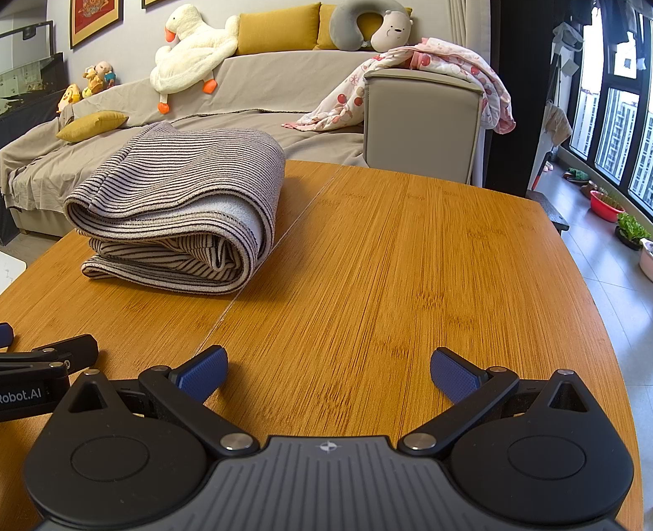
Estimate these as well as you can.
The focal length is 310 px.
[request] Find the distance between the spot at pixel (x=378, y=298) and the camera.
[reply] About 19.7 centimetres.
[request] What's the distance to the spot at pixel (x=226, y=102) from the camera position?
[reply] I'd say 122.1 centimetres.
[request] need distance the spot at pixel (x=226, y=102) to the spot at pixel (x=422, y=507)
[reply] Around 149.0 centimetres.
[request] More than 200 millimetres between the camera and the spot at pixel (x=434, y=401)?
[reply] No
